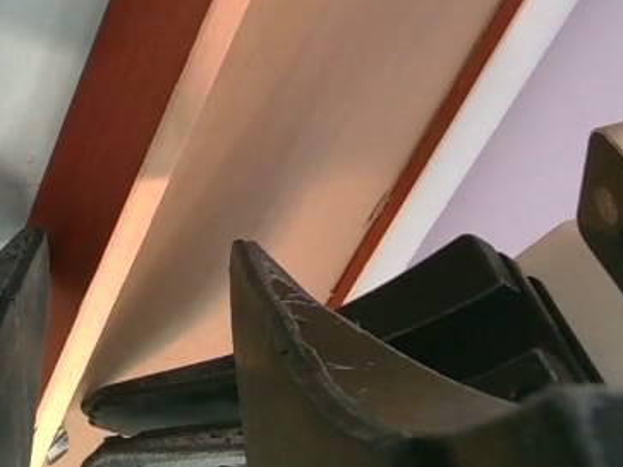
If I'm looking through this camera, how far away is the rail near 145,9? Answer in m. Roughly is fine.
0.13 metres
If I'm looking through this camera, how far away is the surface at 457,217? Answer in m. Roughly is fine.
0.96 metres
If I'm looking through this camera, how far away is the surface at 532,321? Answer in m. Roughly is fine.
0.22 metres
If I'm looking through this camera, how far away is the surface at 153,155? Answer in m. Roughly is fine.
0.14 metres
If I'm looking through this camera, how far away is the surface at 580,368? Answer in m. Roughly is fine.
0.21 metres
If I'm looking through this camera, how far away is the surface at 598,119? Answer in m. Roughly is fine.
0.92 metres
